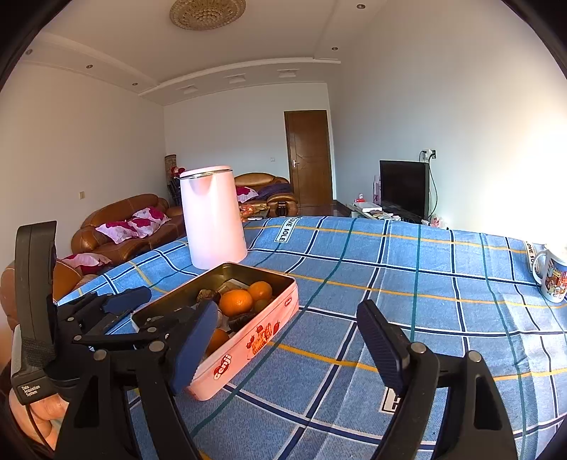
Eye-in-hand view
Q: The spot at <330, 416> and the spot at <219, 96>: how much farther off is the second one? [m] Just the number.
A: 3.43
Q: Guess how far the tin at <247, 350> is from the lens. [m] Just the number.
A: 0.22
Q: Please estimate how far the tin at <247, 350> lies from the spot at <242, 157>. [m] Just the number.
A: 4.34
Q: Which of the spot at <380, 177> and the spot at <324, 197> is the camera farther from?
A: spot at <324, 197>
